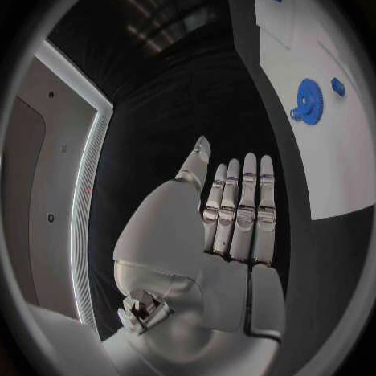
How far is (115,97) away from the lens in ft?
4.13

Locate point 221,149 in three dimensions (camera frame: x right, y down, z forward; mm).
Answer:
(193, -182, 600)

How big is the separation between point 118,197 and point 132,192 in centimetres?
20.2

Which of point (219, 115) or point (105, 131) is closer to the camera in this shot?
point (219, 115)

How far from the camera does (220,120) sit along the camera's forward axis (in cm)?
63.2

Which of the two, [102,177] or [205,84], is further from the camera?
[102,177]

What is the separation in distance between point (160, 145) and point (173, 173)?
0.730 ft

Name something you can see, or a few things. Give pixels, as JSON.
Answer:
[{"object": "gear", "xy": [309, 101]}]

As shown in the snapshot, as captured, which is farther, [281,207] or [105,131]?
[105,131]

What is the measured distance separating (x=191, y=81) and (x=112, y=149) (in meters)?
1.02

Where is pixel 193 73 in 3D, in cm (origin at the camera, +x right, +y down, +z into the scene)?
(4.6, -86.2, 81.0)

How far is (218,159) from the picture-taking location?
1.958 feet

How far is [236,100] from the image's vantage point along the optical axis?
24.01 inches

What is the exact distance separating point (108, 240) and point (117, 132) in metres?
0.99

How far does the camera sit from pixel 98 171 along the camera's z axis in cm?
112.8

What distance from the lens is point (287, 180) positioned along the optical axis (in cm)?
22.0

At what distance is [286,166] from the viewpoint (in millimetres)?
215

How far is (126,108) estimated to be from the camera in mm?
1133
